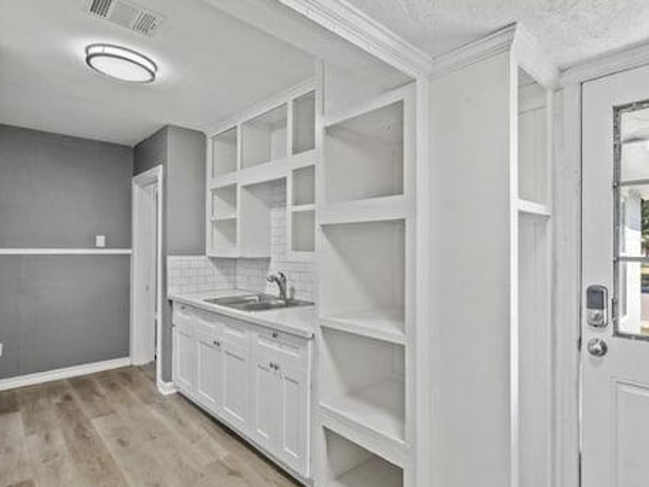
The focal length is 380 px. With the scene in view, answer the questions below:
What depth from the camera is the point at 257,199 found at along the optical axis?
10.9 feet

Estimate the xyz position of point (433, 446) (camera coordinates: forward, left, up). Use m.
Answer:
(1.56, -0.47, -0.86)

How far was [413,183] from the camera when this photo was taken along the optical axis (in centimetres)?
158

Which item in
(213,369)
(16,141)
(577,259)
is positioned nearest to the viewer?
(577,259)

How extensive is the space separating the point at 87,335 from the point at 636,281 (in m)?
4.67

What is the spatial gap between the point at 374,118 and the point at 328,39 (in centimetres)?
53

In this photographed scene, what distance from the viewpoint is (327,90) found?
2.01 meters

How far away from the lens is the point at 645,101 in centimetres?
143

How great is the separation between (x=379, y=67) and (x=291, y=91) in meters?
1.20

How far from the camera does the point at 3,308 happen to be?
3854 mm

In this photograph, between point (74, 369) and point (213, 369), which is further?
point (74, 369)

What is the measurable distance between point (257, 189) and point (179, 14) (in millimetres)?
1515

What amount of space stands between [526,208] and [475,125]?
38cm

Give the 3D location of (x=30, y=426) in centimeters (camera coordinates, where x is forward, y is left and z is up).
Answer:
(300, 209, -132)

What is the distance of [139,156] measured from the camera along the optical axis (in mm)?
4291

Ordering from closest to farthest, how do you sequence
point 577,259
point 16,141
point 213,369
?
point 577,259 < point 213,369 < point 16,141

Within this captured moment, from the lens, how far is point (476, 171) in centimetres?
145

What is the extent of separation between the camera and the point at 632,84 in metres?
1.45

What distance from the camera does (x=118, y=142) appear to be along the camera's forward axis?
4.36m

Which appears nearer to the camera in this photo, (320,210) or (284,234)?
(320,210)

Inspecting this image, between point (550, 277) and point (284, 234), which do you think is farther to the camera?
point (284, 234)

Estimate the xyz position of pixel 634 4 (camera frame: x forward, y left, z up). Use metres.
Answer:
(1.18, -1.03, 0.79)

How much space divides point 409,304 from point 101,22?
1.97 metres
